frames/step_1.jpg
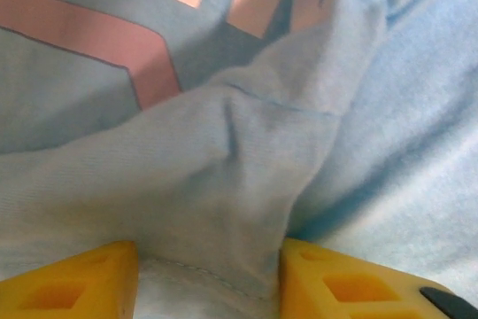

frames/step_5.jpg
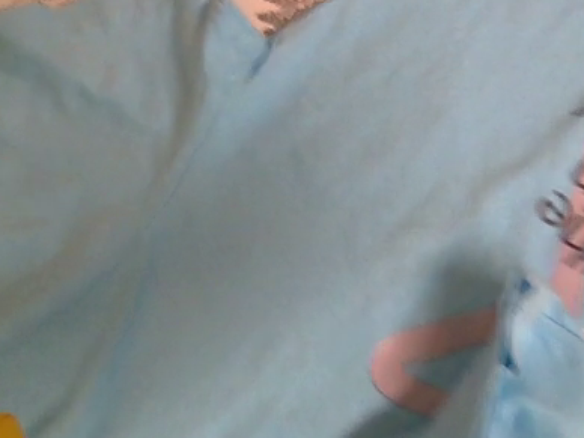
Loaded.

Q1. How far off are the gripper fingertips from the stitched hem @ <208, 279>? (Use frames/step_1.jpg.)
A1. 0.3 inches.

